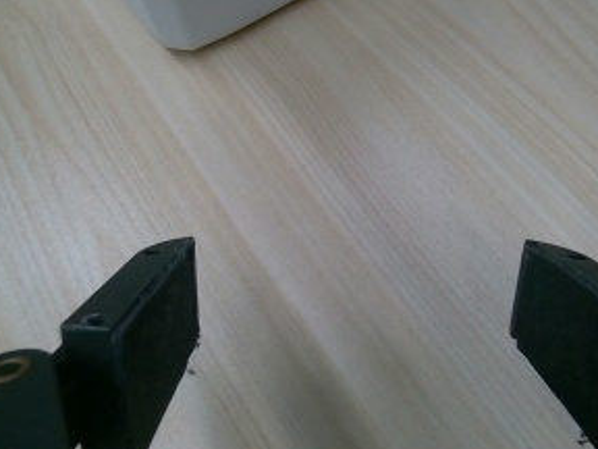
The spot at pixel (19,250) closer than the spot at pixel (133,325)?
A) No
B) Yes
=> A
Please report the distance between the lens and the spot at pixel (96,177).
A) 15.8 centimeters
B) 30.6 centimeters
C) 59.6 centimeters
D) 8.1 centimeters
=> A
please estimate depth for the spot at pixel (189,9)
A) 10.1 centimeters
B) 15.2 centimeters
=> B
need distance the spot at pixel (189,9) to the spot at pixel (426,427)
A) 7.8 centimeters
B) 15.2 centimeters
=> B
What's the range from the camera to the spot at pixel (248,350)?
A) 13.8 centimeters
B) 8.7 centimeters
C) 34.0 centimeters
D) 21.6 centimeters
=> A
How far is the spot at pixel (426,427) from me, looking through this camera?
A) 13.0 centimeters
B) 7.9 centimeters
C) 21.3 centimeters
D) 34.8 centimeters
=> A
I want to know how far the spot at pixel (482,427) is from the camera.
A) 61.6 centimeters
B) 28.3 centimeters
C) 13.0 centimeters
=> C
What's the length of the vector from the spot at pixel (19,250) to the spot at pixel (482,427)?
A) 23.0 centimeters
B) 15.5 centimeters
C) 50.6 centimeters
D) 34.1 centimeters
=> B
